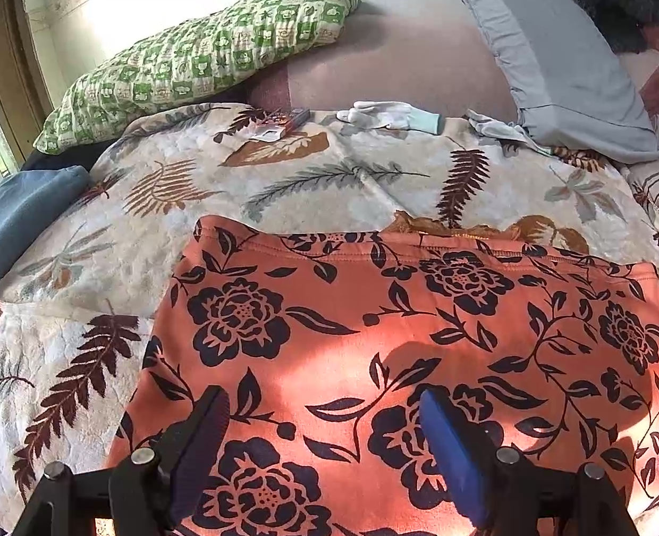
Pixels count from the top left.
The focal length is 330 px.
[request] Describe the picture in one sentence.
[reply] A gripper is held over an orange cloth item with dark floral patterns, spread on a pale leaf-patterned cover with pillows and a few small items behind it.
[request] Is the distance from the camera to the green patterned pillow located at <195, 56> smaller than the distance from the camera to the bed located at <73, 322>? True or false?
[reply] false
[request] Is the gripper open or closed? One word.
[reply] Open
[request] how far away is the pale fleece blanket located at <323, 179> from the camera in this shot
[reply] 393 mm
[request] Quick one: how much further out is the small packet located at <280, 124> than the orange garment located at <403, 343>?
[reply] 308 mm
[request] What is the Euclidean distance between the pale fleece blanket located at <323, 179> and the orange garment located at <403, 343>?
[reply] 257 mm
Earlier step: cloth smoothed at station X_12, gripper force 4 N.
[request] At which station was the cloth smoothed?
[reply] Station X_12
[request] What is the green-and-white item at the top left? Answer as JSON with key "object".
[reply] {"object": "pillow"}
